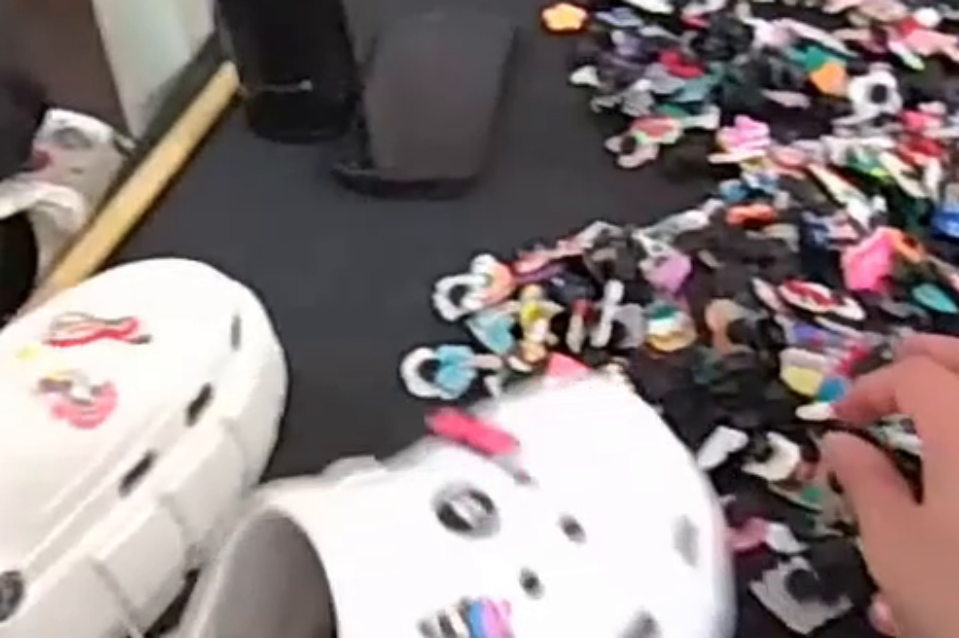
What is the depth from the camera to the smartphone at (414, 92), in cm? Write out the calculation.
Edges: (459, 9), (401, 196)
True size across the view ~ 11.2 cm
Size in pixels = sqrt((459 - 401)**2 + (196 - 9)**2) = 196 px
Focal length ~ 1260 px
Depth = focal length * true size / size in pixels = 1260 * 11.2 / 196 = 72.0 cm
